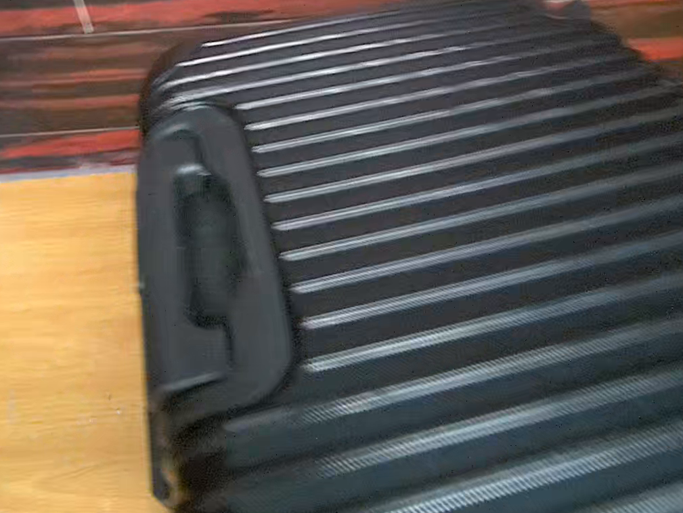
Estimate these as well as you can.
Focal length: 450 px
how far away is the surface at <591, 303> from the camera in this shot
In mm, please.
231 mm from the camera.
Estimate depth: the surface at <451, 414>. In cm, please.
19.1 cm.
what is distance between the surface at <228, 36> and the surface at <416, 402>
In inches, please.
That's roughly 11.7 in.
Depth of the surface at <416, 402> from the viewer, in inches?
Roughly 7.6 in from the viewpoint.
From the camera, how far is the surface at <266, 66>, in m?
0.333 m or so.
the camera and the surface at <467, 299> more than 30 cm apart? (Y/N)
N
